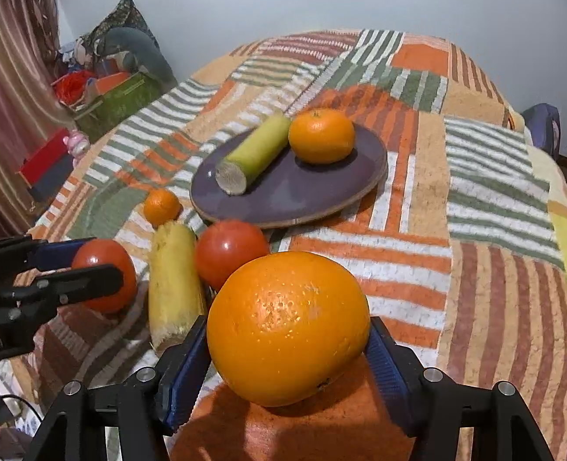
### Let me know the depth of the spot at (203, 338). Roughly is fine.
10 cm

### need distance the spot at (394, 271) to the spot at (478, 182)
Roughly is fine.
13 cm

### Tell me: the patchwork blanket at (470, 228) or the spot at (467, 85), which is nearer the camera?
the patchwork blanket at (470, 228)

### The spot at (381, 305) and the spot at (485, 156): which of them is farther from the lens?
the spot at (485, 156)

